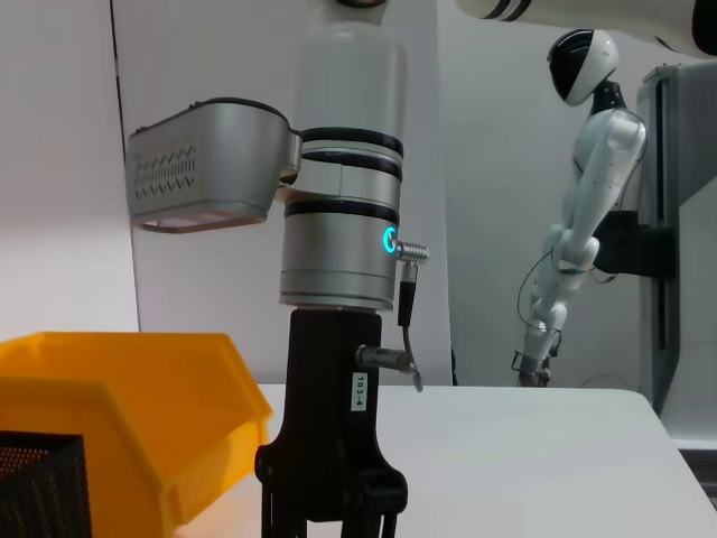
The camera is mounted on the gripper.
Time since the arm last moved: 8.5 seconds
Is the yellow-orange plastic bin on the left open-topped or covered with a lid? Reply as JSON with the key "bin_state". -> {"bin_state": "open-topped"}
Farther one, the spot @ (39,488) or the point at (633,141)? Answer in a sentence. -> It would be the point at (633,141).
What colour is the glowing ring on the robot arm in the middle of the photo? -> Cyan blue
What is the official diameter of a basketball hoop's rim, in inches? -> 18 inches
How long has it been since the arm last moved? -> 8.5 seconds
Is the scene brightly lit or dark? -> Brightly lit
